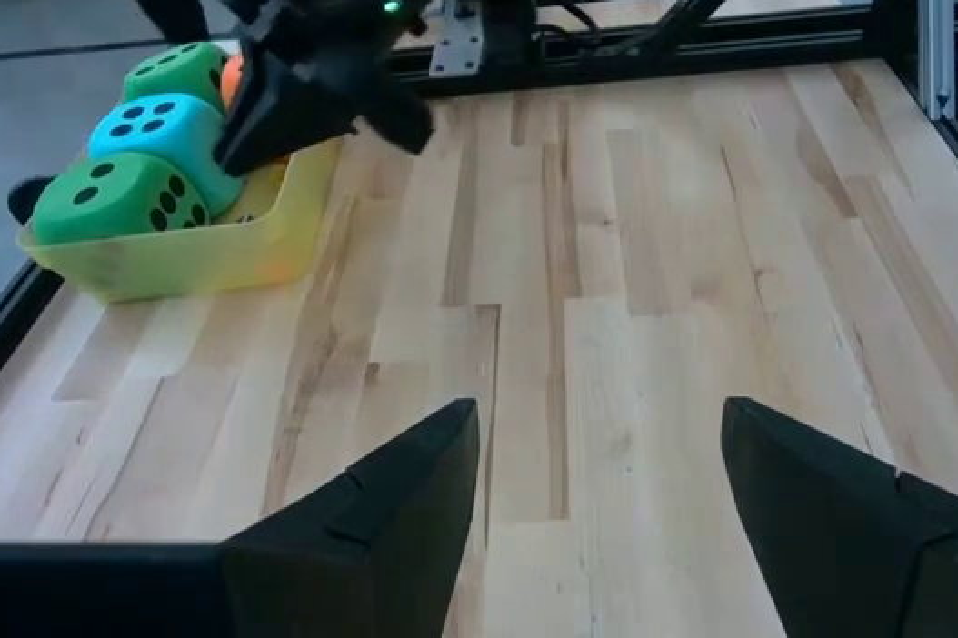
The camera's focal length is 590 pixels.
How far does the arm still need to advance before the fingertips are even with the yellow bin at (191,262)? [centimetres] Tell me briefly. Around 30.6 centimetres forward.
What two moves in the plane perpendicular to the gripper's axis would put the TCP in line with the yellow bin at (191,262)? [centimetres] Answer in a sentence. You'd move 26.6 centimetres to the left and 5.0 centimetres down.
